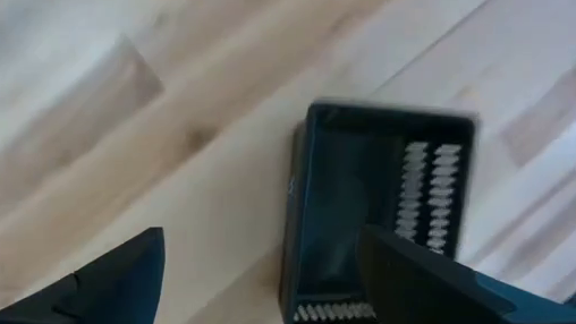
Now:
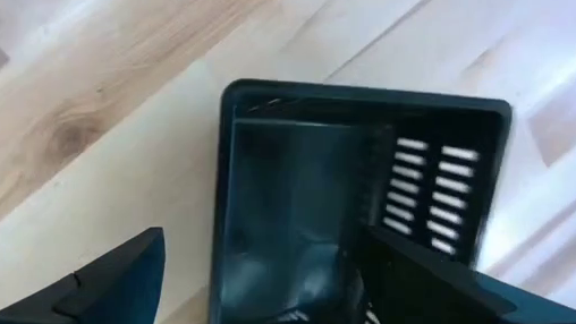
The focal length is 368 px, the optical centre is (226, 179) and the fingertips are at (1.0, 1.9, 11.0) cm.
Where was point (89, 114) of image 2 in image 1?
[208, 124]
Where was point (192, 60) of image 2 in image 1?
[273, 91]
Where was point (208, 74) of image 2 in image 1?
[282, 99]
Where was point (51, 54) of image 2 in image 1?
[191, 86]
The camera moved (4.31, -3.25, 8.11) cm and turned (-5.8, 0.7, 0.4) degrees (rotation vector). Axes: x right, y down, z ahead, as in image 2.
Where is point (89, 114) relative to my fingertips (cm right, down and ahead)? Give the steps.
Match in image 1: (208, 124)
Lens distortion: small
Corrected for the turn = (208, 124) rotated by (5.8, -0.7, -0.4) degrees = (203, 85)
Disparity in x = 203 - 89 = 114 px
Pixels from centre = 203 - 226 = -23 px
Depth = (focal length · move right - pixels from centre · move ahead) / disparity = (368 · 4.31 - (-23) · 8.11) / 114 = (1586.08 - (-186.53)) / 114 = 1772.61 / 114 = 15.5 cm
Right of the camera = (x - centre x) · depth / focal length = (89 - 226) · 15.5 / 368 = -5.8 cm
Down from the camera = (y - centre y) · depth / focal length = (114 - 179) · 15.5 / 368 = -2.7 cm
Offset = (right, down, depth) - fingertips = (-5.8, -2.7, 15.5) - (1.0, 1.9, 11.0) = (-6.8, -4.6, 4.5) cm
Between the fingers? no
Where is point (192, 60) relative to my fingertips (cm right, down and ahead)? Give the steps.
Match in image 1: (273, 91)
Lens distortion: small
Corrected for the turn = (273, 91) rotated by (5.8, -0.7, -0.4) degrees = (269, 50)
Disparity in x = 269 - 192 = 77 px
Pixels from centre = 269 - 226 = 43 px
Depth = (focal length · move right - pixels from centre · move ahead) / disparity = (368 · 4.31 - 43 · 8.11) / 77 = (1586.08 - 348.73) / 77 = 1237.35 / 77 = 16.1 cm
Right of the camera = (x - centre x) · depth / focal length = (192 - 226) · 16.1 / 368 = -1.5 cm
Down from the camera = (y - centre y) · depth / focal length = (60 - 179) · 16.1 / 368 = -5.2 cm
Offset = (right, down, depth) - fingertips = (-1.5, -5.2, 16.1) - (1.0, 1.9, 11.0) = (-2.5, -7.1, 5.1) cm
Between the fingers? no
